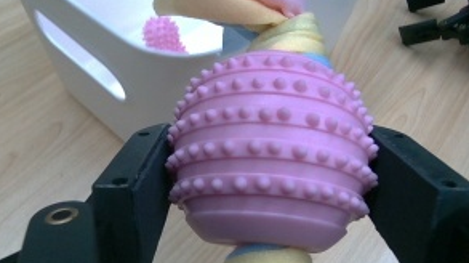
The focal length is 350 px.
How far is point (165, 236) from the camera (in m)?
0.253
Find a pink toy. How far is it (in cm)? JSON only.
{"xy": [276, 148], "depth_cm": 6.3}
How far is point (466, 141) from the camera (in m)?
0.334
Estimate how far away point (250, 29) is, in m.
0.093
